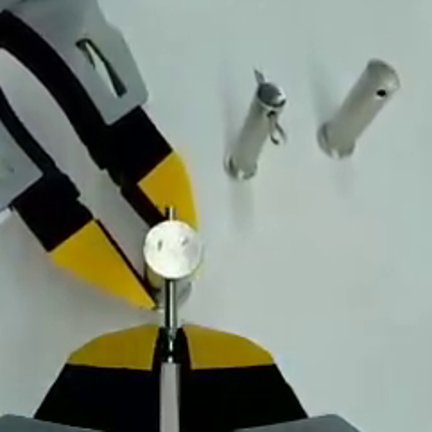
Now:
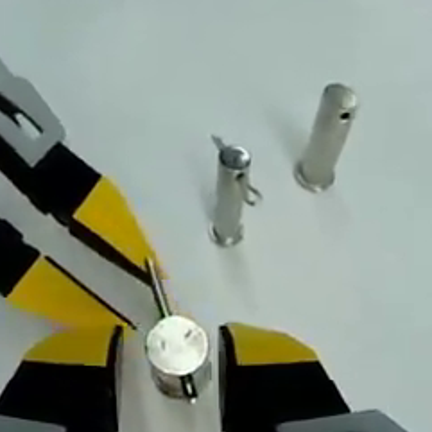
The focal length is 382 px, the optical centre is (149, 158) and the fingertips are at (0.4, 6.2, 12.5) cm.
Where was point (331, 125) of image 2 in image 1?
[366, 98]
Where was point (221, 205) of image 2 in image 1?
[245, 136]
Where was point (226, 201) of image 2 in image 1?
[251, 134]
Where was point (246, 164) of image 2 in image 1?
[280, 104]
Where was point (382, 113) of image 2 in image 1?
[415, 106]
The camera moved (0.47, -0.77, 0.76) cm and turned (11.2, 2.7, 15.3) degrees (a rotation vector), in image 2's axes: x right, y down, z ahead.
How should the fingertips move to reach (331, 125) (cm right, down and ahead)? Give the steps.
Same point in image 1: (366, 98)
Lens distortion: too large to triangulate
Estimated depth ≈ 17.4 cm
Right of the camera ≈ 9.0 cm
Down from the camera ≈ -1.7 cm
Offset = (right, down, depth) - fingertips = (9.0, -1.7, 17.4) - (0.4, 6.2, 12.5) = (8.6, -7.9, 4.9) cm
Would the fingertips close on that exact spot? no
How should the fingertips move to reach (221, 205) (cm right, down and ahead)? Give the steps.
Same point in image 1: (245, 136)
Lens distortion: too large to triangulate
Estimated depth ≈ 17.2 cm
Right of the camera = (x - centre x) * depth / focal length = (221 - 149) * 17.2 / 382 = 3.2 cm
Down from the camera = (y - centre y) * depth / focal length = (205 - 158) * 17.2 / 382 = 2.1 cm
Offset = (right, down, depth) - fingertips = (3.2, 2.1, 17.2) - (0.4, 6.2, 12.5) = (2.8, -4.1, 4.7) cm
Would the fingertips close on that exact spot? no
